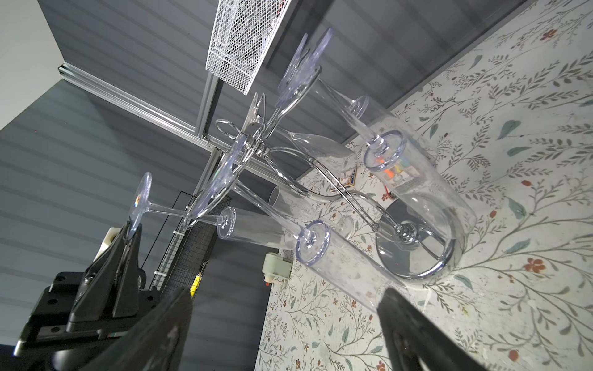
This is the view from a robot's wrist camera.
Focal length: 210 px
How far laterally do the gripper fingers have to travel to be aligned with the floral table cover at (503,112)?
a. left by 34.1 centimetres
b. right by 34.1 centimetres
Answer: b
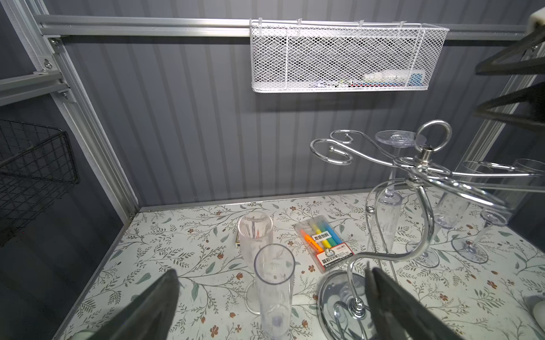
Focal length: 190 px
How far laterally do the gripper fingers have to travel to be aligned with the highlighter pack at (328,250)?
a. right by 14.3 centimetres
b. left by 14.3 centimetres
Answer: a
